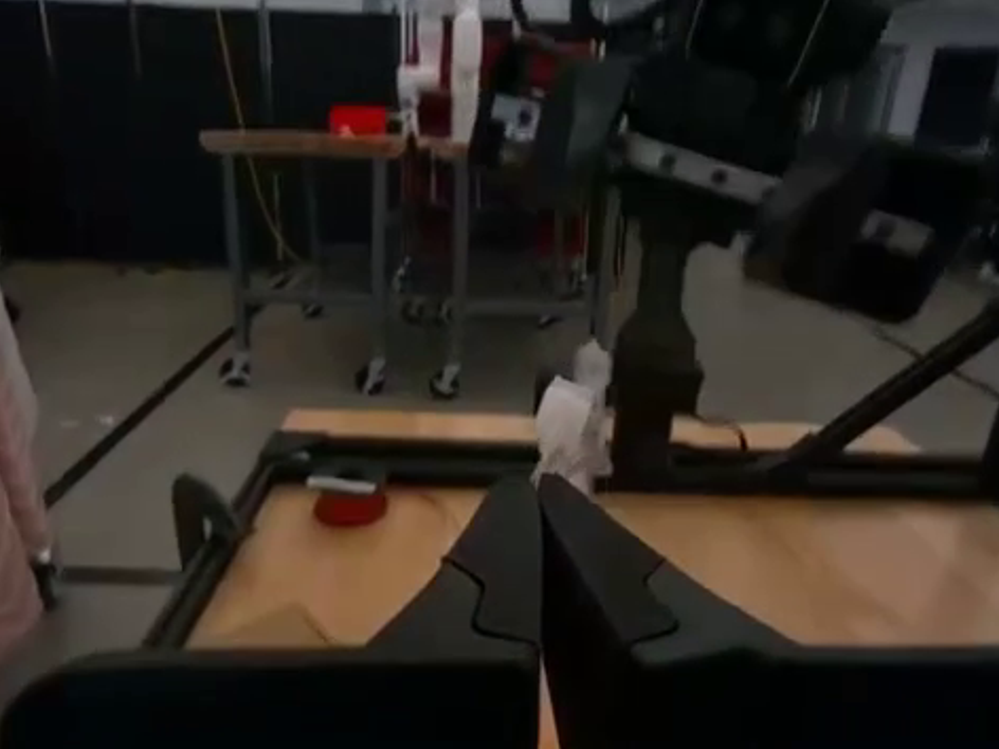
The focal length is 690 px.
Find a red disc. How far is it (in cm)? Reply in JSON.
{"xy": [346, 510], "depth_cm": 59.5}
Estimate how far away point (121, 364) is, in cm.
293.7
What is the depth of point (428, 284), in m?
3.516
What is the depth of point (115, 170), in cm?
407.7
